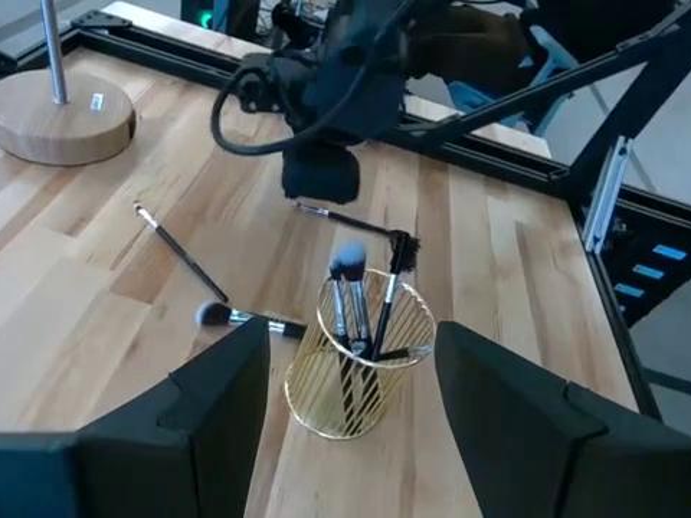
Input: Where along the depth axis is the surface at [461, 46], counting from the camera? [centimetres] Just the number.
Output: 176.3
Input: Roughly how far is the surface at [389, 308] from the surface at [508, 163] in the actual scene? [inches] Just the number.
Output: 17.9
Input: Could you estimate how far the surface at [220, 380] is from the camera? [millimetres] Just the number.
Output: 71
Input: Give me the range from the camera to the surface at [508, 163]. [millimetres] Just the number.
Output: 681
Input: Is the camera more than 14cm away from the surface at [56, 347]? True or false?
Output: True
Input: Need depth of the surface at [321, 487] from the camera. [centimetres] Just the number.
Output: 31.4
